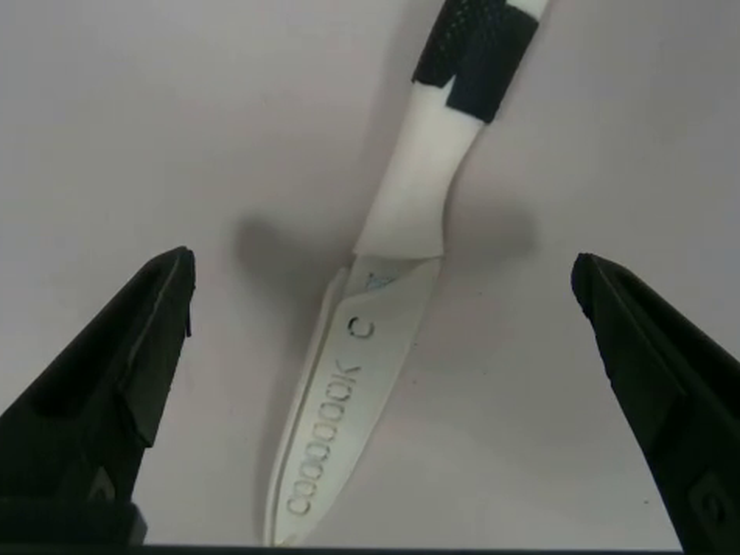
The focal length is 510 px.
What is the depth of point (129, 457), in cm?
8.8
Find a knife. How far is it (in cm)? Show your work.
Pixel: (376, 296)
Edges: (355, 251), (434, 283)
Apparent size = √((434 - 355)² + (283 - 251)²) = 85 px
Real size ≈ 2.4 cm
Depth = focal length · real size / apparent size = 510 · 2.4 / 85 = 14.4 cm
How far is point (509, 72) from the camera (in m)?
0.128
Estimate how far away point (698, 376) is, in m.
0.085
